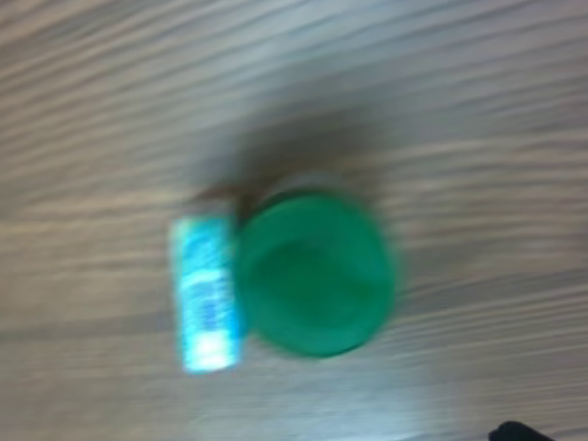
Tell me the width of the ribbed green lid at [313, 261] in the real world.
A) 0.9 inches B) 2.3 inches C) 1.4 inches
B

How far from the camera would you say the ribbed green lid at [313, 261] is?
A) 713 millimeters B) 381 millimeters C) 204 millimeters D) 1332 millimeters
C

